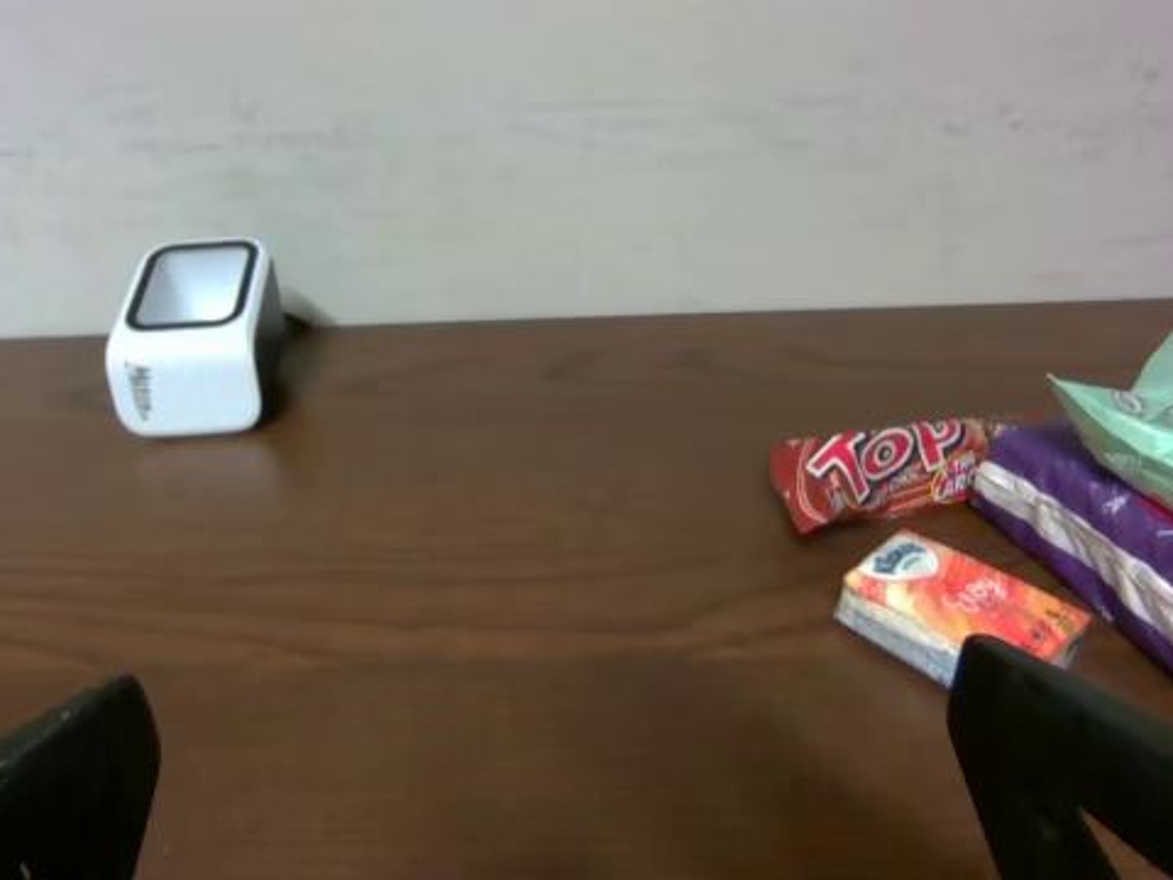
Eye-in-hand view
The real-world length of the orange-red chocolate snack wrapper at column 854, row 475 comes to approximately 10 cm.
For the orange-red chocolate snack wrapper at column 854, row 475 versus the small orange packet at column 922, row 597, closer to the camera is the small orange packet.
